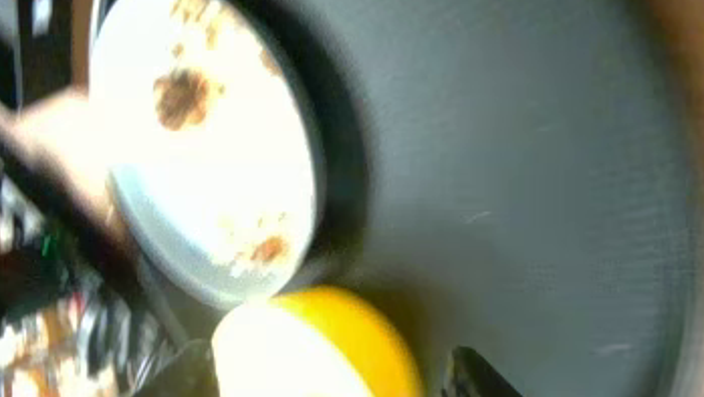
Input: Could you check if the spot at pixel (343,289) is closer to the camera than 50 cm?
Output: yes
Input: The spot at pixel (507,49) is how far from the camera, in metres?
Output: 0.246 m
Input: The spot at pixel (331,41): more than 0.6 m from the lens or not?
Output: no
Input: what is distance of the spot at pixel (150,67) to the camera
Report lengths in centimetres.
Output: 38.0 cm
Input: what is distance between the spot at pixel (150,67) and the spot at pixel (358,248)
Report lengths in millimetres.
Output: 167 mm
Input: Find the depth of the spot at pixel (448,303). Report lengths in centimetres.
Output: 31.2 cm
